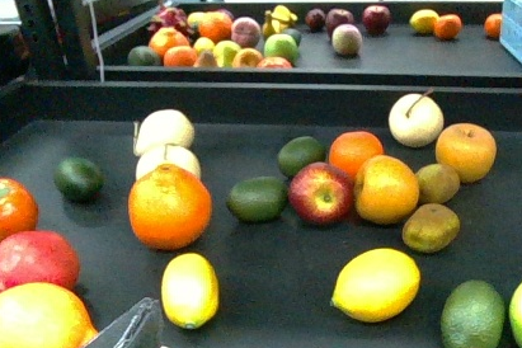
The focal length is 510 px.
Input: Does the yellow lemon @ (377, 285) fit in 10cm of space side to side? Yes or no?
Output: Yes.
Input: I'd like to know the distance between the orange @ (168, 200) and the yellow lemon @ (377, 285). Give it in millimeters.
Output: 261
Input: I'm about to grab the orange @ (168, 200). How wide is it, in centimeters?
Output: 9.8
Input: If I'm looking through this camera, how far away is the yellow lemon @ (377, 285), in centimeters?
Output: 49.9
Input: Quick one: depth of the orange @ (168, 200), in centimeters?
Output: 58.2
